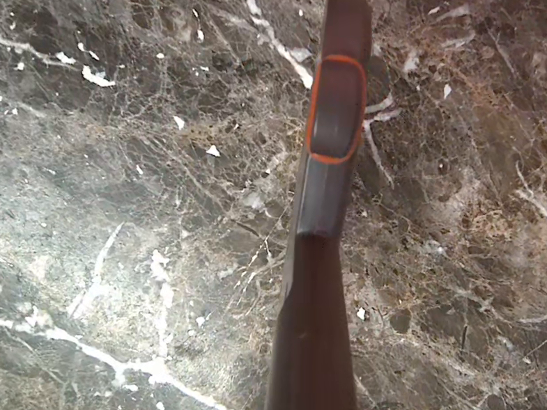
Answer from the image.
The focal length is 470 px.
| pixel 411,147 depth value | 320 millimeters |
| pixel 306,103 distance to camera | 318 millimeters |
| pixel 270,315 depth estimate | 333 millimeters |
